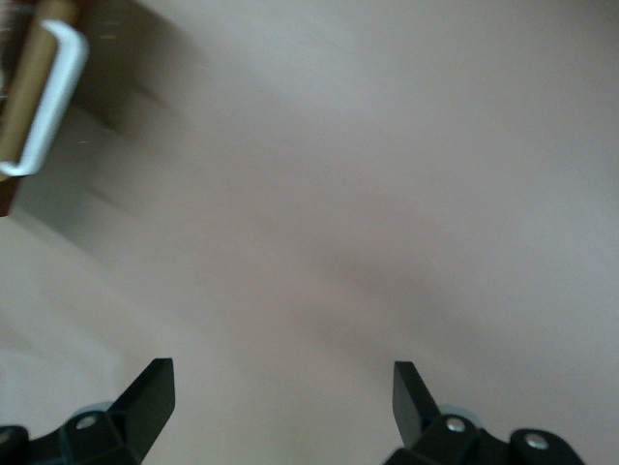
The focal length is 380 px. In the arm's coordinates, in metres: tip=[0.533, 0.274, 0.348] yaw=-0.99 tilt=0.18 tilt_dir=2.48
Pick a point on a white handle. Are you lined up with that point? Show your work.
White handle: at (72, 55)
Spot straight below the gripper: (346, 232)
Gap right in the picture ~ -0.248 m
Gap up in the picture ~ 0.194 m
Picture right, in the arm's axes = (cos(yaw), sin(yaw)) = (cos(-0.99), sin(-0.99)) = (0.549, -0.836)
Picture up, in the arm's axes = (-sin(yaw), cos(yaw)) = (0.836, 0.549)
Move = gap right * picture right + gap up * picture up = -0.248 * (0.549, -0.836) + 0.194 * (0.836, 0.549) = (0.026, 0.314) m
Target = tip + move = (0.533, 0.274) + (0.026, 0.314) = (0.559, 0.588) m
Length of the move = sqrt(0.026**2 + 0.314**2) = 0.315 m
Lined up (within 0.02 m)? 0.315 >= 0.02, so no
